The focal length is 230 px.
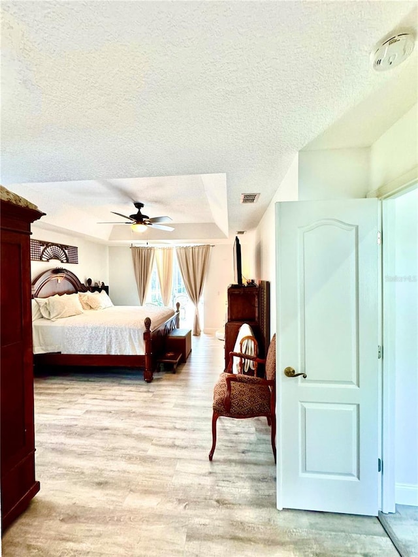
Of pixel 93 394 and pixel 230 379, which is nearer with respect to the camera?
pixel 230 379

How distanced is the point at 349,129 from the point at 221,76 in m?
0.91

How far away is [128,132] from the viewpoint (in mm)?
1428

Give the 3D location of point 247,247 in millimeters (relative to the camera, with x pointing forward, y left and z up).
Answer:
(6070, -1009, 797)

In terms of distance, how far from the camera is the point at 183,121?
1316 mm

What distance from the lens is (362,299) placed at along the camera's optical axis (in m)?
1.49

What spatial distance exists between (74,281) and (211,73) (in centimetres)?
531

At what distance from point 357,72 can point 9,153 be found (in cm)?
217

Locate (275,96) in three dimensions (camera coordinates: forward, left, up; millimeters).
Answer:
(1131, -321, 881)

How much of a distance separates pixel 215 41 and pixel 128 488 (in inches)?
104

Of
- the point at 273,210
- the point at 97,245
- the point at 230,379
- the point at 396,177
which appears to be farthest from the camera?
the point at 97,245

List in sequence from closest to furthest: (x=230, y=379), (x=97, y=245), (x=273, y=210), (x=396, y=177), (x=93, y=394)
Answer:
(x=396, y=177) < (x=230, y=379) < (x=273, y=210) < (x=93, y=394) < (x=97, y=245)

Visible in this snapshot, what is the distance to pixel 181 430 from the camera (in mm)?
2383

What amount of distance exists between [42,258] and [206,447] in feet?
14.3

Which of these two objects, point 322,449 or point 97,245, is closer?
point 322,449

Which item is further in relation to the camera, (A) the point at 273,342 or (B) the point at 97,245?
(B) the point at 97,245

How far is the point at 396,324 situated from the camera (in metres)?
1.56

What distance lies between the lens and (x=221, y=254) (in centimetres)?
645

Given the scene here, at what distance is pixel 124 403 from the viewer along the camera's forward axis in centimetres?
292

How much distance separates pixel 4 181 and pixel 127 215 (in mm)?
2962

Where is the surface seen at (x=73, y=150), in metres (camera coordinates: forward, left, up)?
(1.64, 0.95, 0.90)

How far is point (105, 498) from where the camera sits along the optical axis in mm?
1648

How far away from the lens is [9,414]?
1447 millimetres
